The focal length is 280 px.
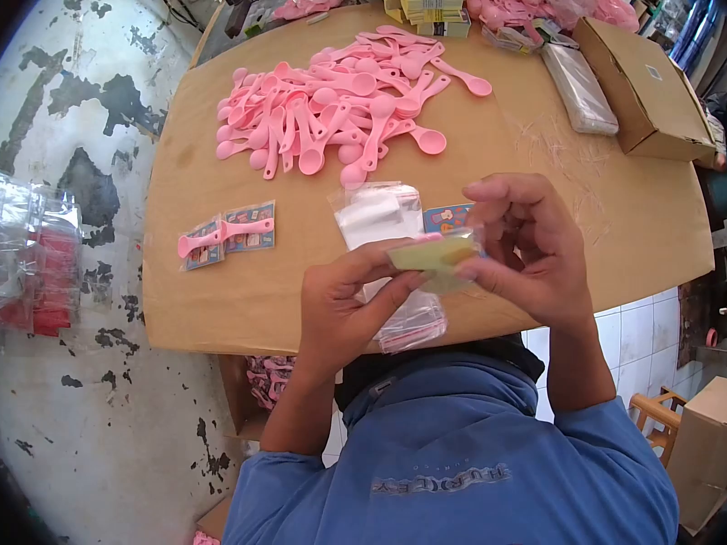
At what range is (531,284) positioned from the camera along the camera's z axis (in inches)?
6.67

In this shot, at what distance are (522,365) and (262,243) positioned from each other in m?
0.492

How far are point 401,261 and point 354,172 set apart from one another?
0.196m

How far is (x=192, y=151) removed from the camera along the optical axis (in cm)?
43.4

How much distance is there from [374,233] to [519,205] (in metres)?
0.190

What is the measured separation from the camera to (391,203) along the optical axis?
33.1 cm

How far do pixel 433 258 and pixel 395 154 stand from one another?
212 millimetres

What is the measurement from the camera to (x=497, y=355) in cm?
43.9

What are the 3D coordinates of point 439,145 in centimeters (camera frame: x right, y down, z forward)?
(9.7, -16.5, 32.7)

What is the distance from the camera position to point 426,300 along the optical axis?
1.047 ft

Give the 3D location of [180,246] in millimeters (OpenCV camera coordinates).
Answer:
(-310, -41, 399)

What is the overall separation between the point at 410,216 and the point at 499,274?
0.173 meters

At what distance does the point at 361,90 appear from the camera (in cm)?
33.9

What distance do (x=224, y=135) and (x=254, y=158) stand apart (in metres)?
0.097

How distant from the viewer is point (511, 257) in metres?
0.213

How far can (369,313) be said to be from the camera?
0.705 ft

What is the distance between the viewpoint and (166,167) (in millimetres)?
440

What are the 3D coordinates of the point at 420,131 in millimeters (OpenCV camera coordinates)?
(75, -187, 332)
